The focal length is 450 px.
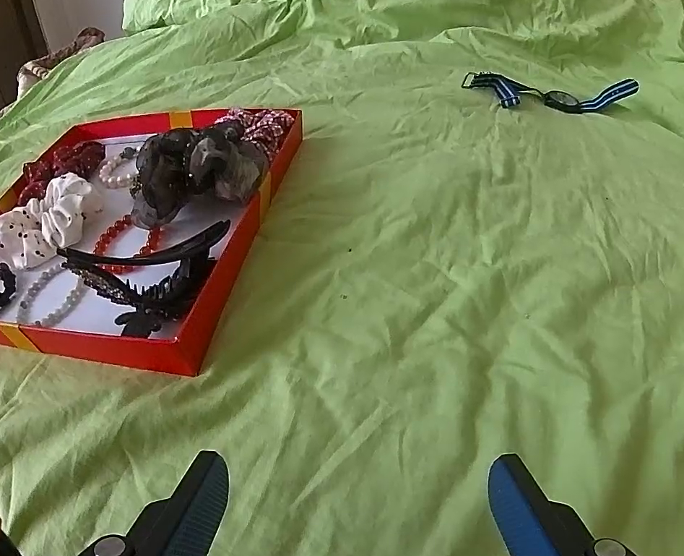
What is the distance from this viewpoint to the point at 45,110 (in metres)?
0.54

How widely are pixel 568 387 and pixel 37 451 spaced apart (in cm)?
27.7

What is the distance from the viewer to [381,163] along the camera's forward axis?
13.79 inches

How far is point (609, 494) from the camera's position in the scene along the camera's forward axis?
0.15 metres

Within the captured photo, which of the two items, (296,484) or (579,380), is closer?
(296,484)

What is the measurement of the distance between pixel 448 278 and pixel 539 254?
70 mm

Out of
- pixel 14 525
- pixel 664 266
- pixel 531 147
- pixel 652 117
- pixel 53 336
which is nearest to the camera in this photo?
pixel 14 525

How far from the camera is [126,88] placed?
534 mm

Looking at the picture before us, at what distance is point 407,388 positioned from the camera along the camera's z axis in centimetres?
20.4

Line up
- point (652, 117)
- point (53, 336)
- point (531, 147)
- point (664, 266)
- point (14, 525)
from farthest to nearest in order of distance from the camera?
point (652, 117), point (531, 147), point (664, 266), point (53, 336), point (14, 525)

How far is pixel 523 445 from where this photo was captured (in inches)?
6.99

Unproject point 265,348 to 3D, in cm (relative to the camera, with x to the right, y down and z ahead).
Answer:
(-4.0, 3.6, 22.6)

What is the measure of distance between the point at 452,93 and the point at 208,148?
298 mm

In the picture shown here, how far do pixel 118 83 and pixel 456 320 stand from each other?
58.5 centimetres

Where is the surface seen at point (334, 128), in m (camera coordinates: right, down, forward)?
(-0.007, -0.140, 0.399)

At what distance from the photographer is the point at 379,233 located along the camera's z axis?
11.48 inches

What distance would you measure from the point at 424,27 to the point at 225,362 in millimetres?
533

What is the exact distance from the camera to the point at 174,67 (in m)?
0.55

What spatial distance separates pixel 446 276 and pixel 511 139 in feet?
0.65

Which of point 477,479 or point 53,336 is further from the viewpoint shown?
point 53,336

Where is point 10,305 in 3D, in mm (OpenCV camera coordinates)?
(-242, 10, 258)

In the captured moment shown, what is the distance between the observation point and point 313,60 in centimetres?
53.9

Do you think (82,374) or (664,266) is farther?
(664,266)
